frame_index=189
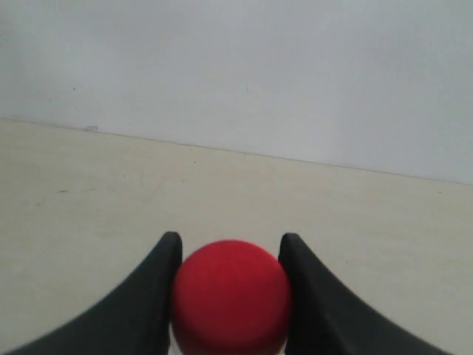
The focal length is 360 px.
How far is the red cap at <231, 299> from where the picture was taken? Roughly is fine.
Approximately 9 cm.
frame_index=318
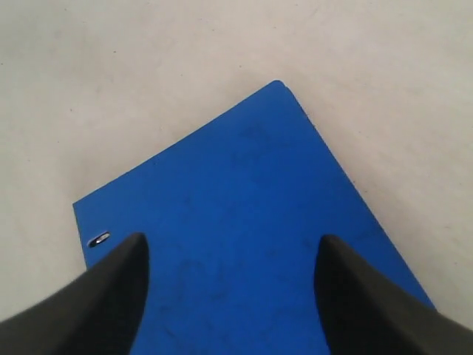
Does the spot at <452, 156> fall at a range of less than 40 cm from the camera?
yes
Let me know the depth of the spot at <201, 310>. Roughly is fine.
Around 18 cm.
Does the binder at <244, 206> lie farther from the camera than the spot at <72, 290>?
yes
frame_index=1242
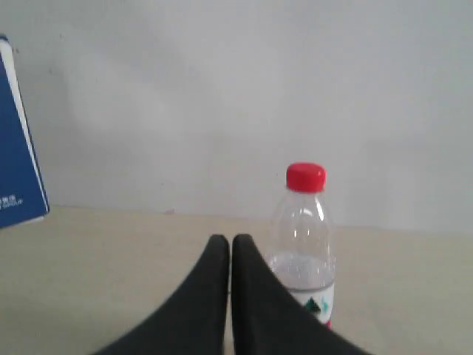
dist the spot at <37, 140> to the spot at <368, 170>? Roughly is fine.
Roughly 63 cm.
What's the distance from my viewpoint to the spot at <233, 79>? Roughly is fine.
Maybe 62 cm.
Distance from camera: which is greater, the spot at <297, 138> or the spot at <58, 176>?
The spot at <58, 176> is further away.
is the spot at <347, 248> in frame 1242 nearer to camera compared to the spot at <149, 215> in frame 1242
yes
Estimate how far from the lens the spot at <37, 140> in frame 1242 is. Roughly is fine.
About 72 cm.
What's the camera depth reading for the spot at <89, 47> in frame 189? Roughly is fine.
Roughly 43 cm from the viewpoint.
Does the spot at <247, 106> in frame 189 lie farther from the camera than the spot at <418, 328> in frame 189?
yes
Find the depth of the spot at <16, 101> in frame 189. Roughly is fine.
Roughly 50 cm.
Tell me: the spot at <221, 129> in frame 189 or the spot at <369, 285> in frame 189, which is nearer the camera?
The nearer one is the spot at <369, 285> in frame 189.
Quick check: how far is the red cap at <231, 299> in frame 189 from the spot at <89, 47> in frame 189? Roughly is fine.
42 cm or so.
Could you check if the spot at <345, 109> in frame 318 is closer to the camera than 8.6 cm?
no
